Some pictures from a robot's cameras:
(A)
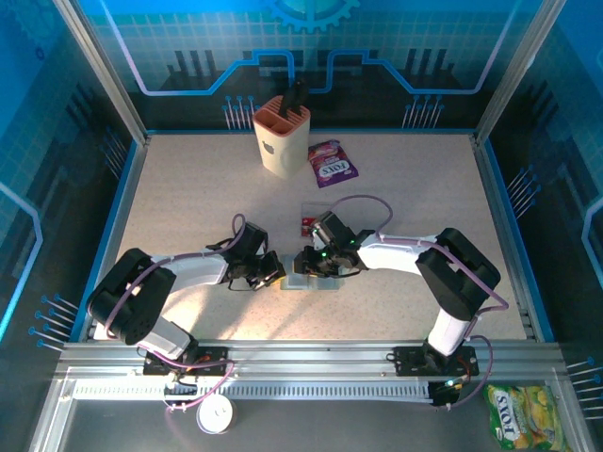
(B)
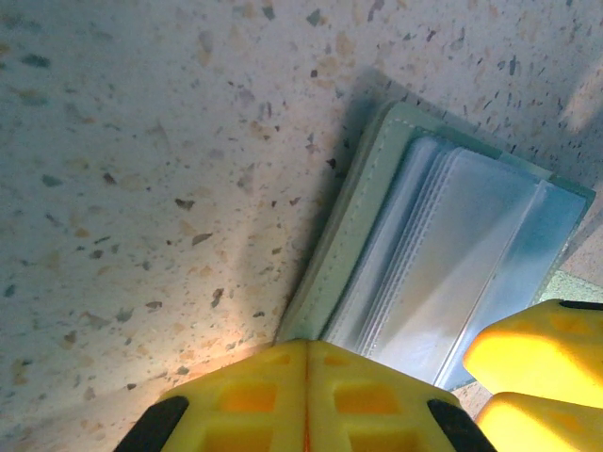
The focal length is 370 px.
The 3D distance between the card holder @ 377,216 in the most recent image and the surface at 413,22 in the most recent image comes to 0.041 meters.
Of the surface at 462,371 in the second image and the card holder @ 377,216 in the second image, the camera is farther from the surface at 462,371 in the second image.
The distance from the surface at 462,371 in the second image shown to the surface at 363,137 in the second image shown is 0.133 meters.
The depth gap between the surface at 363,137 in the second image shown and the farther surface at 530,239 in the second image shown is 0.071 meters.
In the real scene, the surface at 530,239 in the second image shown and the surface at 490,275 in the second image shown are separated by 0.029 meters, point to point.
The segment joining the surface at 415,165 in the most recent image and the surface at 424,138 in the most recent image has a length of 0.007 meters.
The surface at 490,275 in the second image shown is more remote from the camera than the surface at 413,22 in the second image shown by 0.062 meters.
